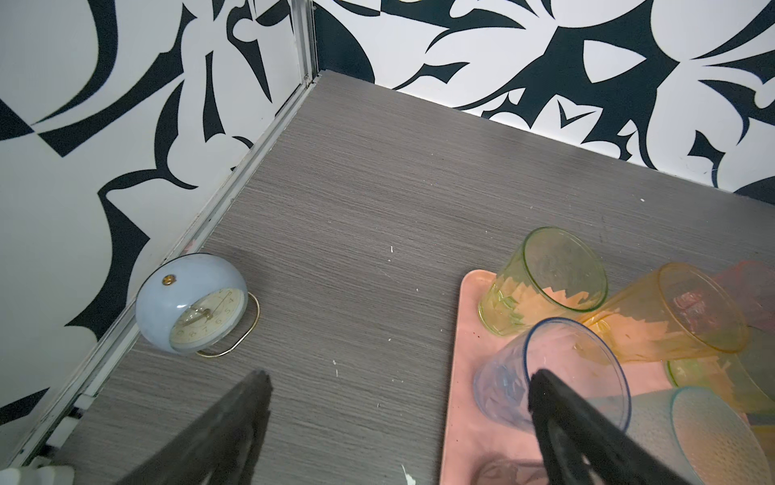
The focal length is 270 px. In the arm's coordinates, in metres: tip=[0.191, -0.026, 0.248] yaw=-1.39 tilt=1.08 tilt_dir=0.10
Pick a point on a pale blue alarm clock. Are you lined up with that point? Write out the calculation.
Pale blue alarm clock: at (195, 306)
Going straight down, the gripper lands at: (358, 421)
Gap right in the image ≈ -0.160 m
Gap up in the image ≈ 0.080 m
Image right, in the arm's axes = (cos(yaw), sin(yaw)) = (cos(-1.39), sin(-1.39)) = (0.180, -0.984)
Image up, in the arm's axes = (-sin(yaw), cos(yaw)) = (0.984, 0.180)
Move = gap right × image right + gap up × image up = -0.160 × (0.180, -0.984) + 0.080 × (0.984, 0.180) = (0.050, 0.172) m
Goal = tip + move = (0.191, -0.026) + (0.050, 0.172) = (0.241, 0.146) m
Distance to move = √(0.050² + 0.172²) = 0.179 m
Lined up (within 0.02 m)? 0.179 ≥ 0.02, so no
